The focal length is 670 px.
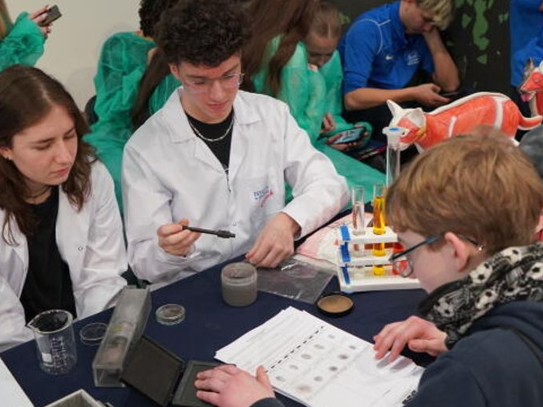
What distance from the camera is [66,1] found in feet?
12.6

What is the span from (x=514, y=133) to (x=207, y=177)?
945 mm

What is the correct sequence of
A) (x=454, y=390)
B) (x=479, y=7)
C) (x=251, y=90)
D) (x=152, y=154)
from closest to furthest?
1. (x=454, y=390)
2. (x=152, y=154)
3. (x=251, y=90)
4. (x=479, y=7)

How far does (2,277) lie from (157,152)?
57cm

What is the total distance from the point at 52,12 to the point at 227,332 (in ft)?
6.38

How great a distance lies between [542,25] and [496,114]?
1151mm

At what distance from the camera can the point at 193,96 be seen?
196cm

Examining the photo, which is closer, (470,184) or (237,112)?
(470,184)

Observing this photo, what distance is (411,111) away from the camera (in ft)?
5.94

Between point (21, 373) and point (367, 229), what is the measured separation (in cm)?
88

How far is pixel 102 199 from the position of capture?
1.95 meters

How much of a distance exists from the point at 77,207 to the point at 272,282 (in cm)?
62

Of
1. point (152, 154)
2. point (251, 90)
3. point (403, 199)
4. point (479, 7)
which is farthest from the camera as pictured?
point (479, 7)

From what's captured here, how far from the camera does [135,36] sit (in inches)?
119

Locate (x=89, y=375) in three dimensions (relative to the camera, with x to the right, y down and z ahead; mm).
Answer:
(-366, 347, 1324)

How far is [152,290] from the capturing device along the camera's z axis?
1.66 metres

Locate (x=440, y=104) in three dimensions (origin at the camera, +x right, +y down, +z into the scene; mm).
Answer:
(912, -539, 3664)

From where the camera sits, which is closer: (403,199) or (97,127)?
(403,199)

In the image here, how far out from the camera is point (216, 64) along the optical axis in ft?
6.00

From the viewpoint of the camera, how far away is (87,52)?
13.2 feet

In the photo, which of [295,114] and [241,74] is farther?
[295,114]

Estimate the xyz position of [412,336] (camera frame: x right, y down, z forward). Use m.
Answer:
(0.28, 0.27, 1.35)

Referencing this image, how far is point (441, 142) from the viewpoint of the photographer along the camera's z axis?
1109mm
